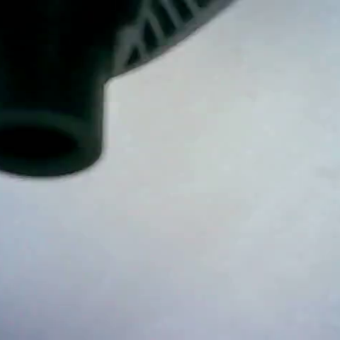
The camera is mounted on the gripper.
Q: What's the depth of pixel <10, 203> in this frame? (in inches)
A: The range from the camera to pixel <10, 203> is 9.1 inches.
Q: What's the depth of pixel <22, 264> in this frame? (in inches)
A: The range from the camera to pixel <22, 264> is 9.3 inches.
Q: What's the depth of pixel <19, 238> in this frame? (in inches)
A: The range from the camera to pixel <19, 238> is 9.2 inches.
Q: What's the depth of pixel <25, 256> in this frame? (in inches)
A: The range from the camera to pixel <25, 256> is 9.3 inches.
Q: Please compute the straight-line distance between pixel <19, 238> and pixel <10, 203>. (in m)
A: As the crow flies, pixel <19, 238> to pixel <10, 203> is 0.026 metres.
